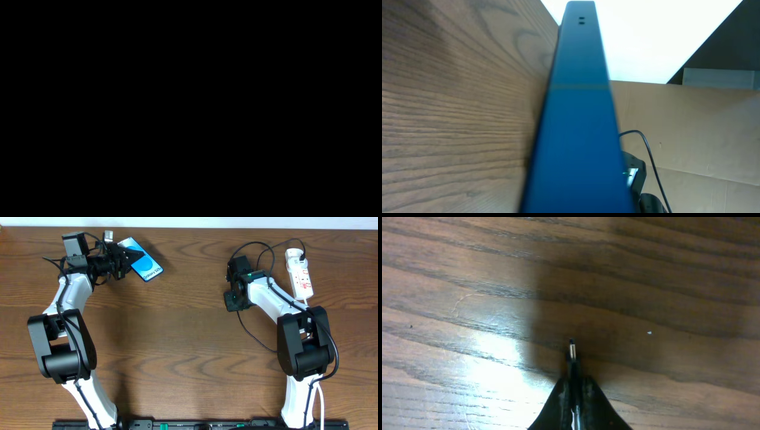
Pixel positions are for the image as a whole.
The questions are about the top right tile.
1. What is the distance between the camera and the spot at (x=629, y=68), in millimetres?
806 millimetres
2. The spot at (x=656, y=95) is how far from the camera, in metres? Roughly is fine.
0.96 metres
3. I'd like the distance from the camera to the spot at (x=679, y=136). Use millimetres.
912 millimetres
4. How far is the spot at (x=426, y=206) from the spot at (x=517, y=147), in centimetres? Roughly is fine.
18 centimetres
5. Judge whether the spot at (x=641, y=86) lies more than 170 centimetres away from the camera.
No
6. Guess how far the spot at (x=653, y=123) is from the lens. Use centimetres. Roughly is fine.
95 centimetres
